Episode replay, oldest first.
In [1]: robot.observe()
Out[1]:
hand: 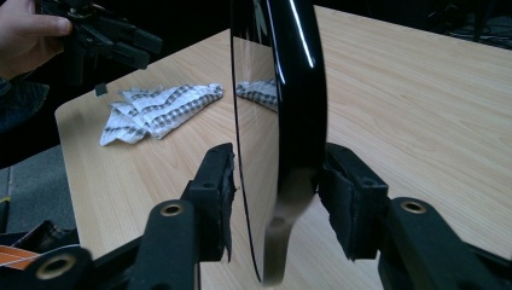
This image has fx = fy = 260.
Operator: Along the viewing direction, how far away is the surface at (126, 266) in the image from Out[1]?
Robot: ~6.4 cm
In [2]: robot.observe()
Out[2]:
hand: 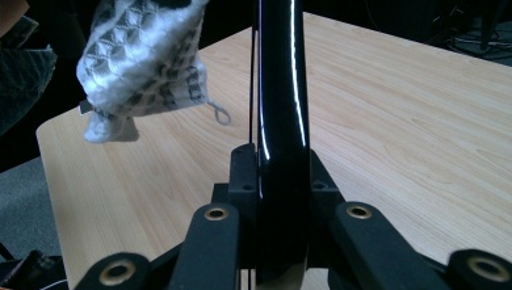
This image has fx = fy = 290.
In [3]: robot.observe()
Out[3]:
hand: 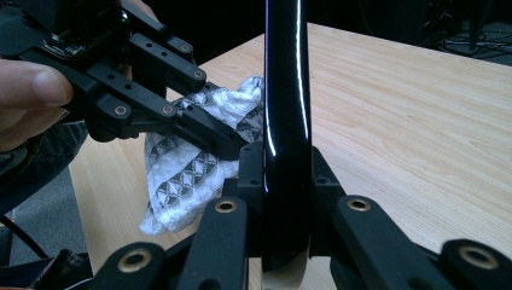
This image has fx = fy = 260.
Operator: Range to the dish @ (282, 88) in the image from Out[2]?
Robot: ~8.1 cm
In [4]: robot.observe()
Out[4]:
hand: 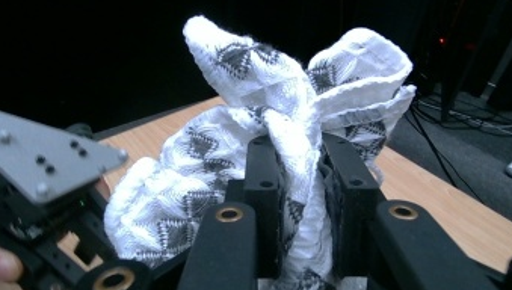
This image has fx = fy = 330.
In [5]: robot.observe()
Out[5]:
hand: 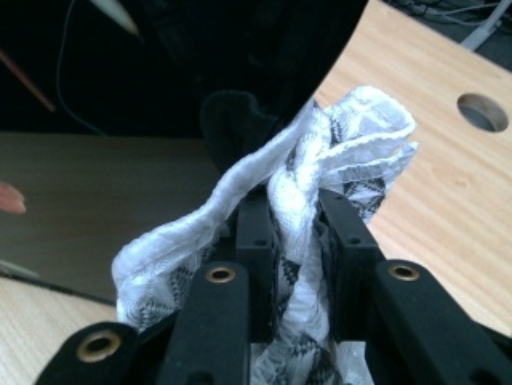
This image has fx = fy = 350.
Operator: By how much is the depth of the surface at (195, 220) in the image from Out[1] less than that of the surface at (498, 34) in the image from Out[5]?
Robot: 154.3 cm
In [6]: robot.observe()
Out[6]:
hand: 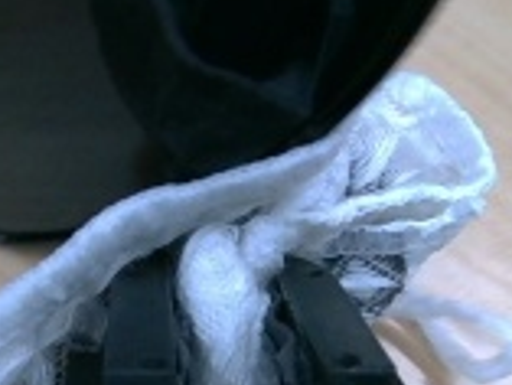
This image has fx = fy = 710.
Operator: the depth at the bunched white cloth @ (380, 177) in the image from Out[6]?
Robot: ~10.0 cm
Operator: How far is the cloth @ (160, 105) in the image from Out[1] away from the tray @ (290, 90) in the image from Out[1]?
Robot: ~36.4 cm
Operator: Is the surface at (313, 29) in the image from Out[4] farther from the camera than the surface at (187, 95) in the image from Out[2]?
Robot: Yep
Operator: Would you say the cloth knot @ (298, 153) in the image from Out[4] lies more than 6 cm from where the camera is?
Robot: Yep
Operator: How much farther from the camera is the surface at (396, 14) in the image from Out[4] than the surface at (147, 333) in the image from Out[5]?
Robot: 127.8 cm
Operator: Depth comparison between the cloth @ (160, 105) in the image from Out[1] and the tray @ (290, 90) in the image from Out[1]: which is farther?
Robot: The cloth
